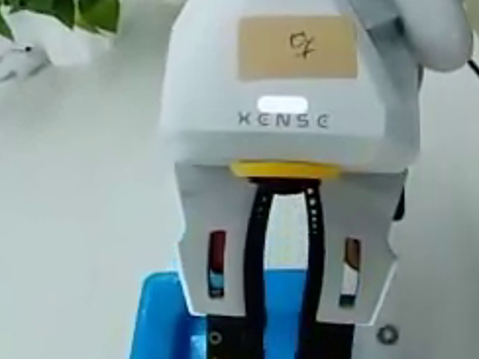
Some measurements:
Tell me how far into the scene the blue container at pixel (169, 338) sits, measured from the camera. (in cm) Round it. Its depth is about 28 cm.
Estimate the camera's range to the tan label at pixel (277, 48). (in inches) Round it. Close to 3 in.
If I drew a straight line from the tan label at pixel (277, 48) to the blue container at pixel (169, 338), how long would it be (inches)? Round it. Best guess: 10 in.
